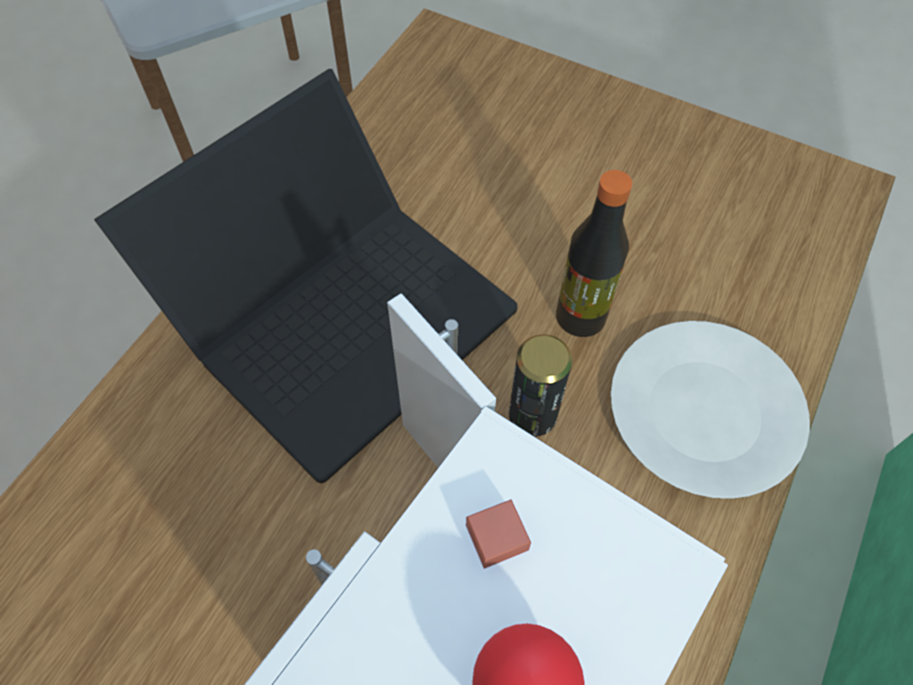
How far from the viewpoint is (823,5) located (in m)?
2.23

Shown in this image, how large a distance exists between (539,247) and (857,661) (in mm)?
844

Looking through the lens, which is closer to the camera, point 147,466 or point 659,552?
point 659,552

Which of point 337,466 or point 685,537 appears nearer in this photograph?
point 685,537

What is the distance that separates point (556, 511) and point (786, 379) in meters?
0.44

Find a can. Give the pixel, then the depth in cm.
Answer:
(539, 383), 74.3 cm

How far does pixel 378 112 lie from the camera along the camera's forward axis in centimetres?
110.1

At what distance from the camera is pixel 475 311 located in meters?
0.92

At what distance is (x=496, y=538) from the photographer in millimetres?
525

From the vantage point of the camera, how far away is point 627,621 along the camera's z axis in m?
0.52

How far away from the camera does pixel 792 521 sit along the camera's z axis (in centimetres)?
147.3

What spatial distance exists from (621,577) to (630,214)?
586mm

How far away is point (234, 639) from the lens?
2.448 feet

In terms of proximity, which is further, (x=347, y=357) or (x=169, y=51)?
(x=169, y=51)

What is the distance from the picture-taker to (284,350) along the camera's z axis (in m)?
0.89

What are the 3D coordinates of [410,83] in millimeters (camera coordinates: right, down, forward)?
(-66, -371, 1131)

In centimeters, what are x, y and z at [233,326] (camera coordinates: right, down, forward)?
(-25.4, -1.8, 89.9)

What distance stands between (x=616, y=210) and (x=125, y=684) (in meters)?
0.63

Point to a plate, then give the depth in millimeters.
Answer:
(710, 409), 866 millimeters
